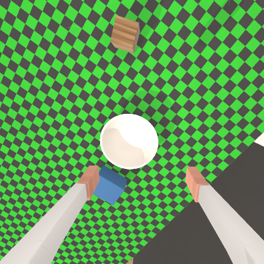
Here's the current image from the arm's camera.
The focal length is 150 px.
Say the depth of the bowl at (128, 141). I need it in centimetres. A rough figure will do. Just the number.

24

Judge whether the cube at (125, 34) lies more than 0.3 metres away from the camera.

No.

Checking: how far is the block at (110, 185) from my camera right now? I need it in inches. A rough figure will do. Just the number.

9

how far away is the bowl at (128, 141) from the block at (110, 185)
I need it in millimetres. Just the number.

76

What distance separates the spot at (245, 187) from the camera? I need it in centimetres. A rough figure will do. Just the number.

56

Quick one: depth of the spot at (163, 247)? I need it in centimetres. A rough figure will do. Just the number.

75

